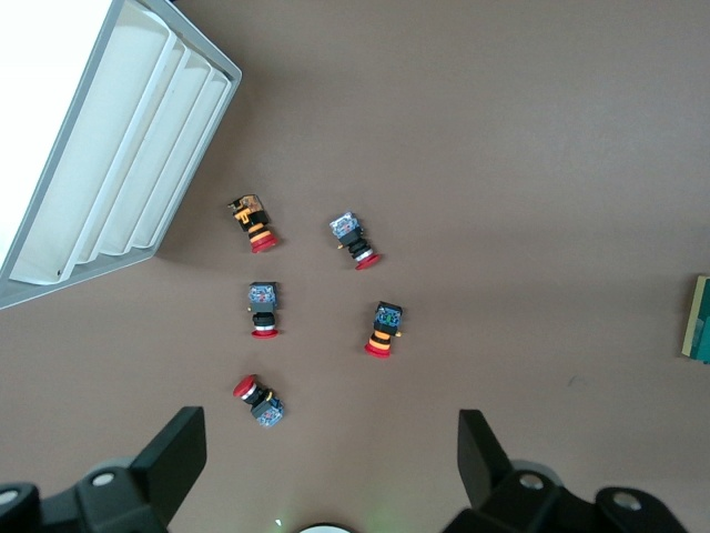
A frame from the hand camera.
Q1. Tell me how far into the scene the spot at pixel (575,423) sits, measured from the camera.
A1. 0.670 m

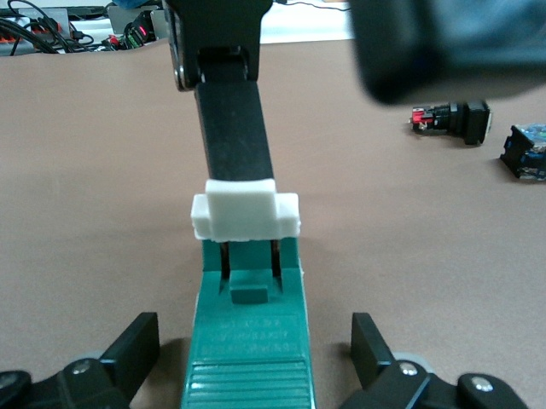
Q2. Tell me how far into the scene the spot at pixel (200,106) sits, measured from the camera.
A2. 0.124 m

